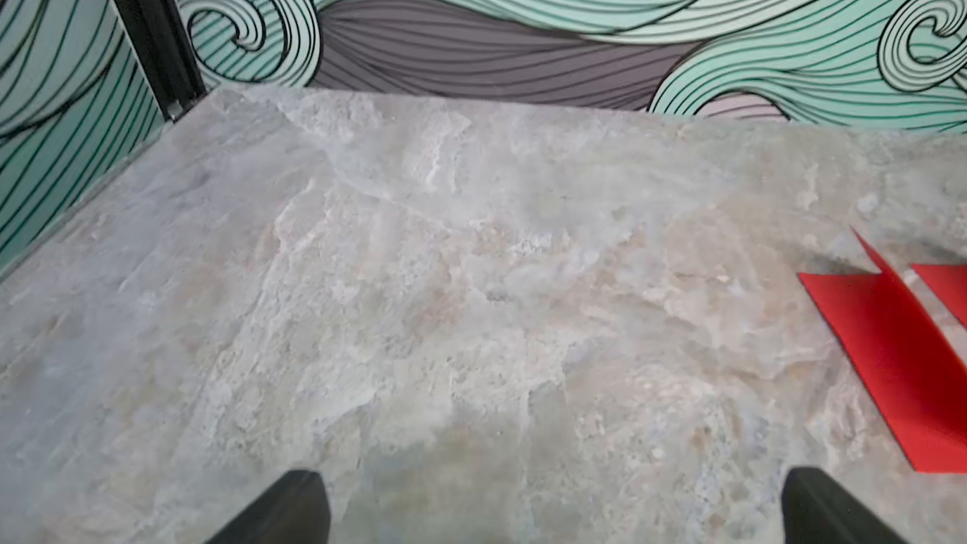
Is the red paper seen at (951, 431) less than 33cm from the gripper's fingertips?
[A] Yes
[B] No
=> A
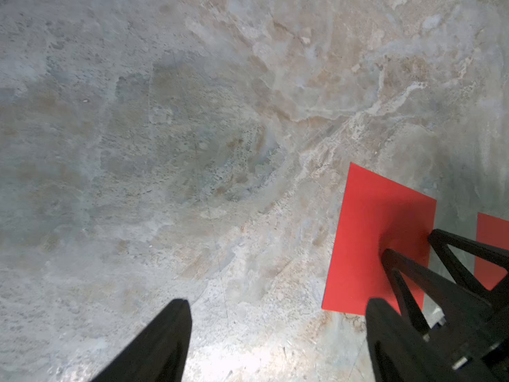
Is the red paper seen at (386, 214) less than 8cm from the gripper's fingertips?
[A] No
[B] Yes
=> A
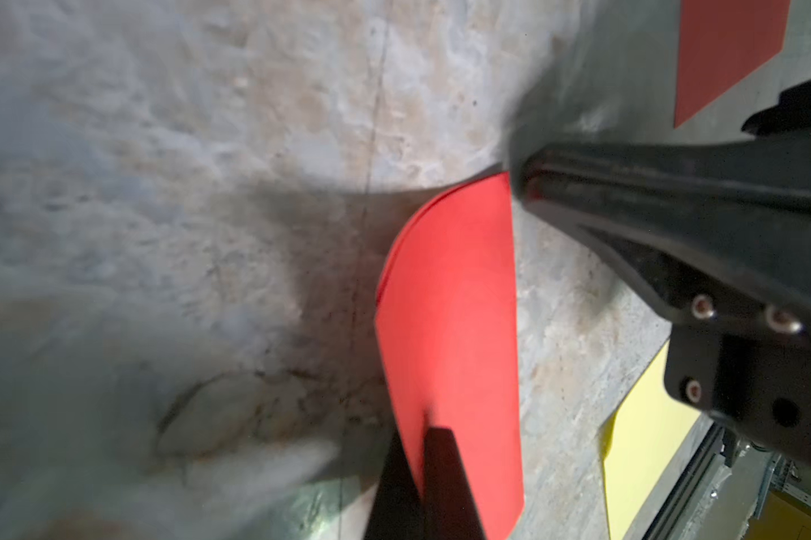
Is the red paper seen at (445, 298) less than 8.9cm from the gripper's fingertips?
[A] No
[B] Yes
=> B
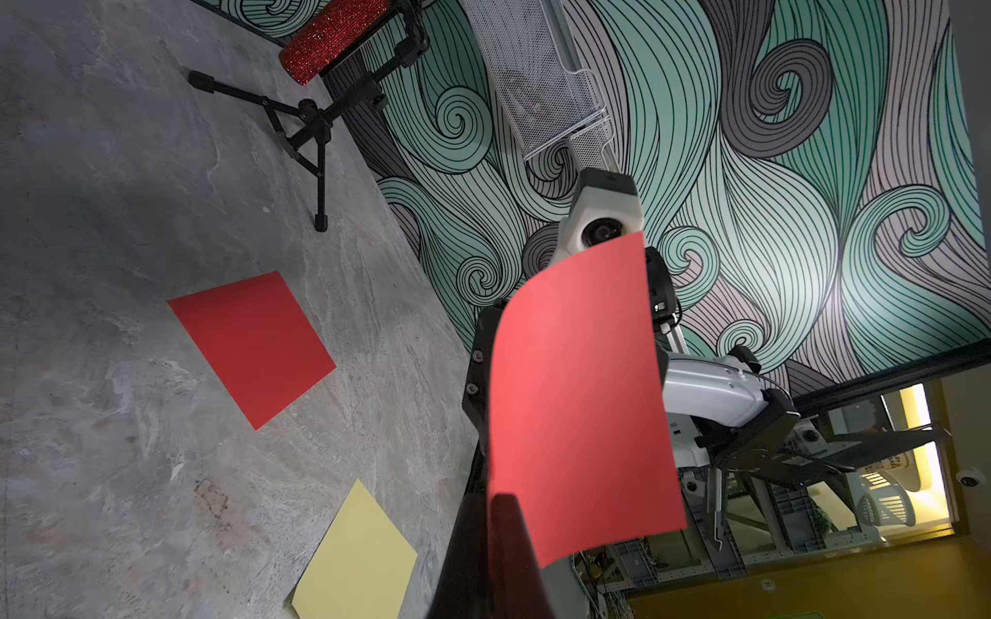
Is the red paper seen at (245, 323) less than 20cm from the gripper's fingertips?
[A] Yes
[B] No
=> B
